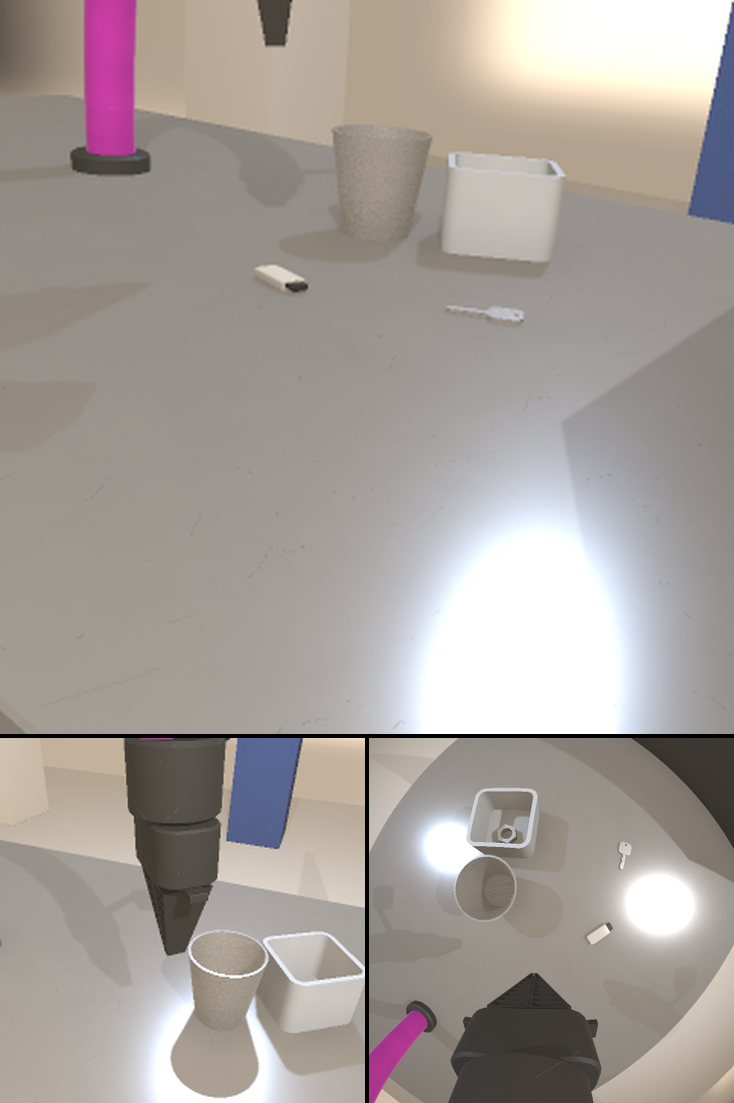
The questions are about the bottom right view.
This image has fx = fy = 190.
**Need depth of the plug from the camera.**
About 332 millimetres

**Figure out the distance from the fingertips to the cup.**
About 212 millimetres

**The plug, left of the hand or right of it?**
Right

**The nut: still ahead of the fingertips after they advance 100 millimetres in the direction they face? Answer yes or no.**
Yes

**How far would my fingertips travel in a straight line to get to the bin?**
About 302 millimetres

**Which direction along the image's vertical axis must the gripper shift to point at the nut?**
Up

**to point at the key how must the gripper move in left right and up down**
162 millimetres right, 162 millimetres up

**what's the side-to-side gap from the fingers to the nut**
62 millimetres left

